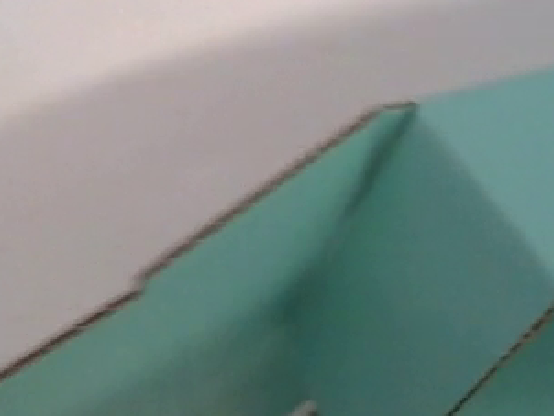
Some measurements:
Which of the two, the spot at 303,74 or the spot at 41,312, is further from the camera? The spot at 303,74.
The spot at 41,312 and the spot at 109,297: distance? 1.8cm.
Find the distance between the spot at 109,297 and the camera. 18.5cm.
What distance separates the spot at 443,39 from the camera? 22.6cm.
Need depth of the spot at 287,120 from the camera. 20.9cm.
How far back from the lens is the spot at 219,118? 20.6cm.
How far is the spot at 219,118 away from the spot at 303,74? 2.9cm.
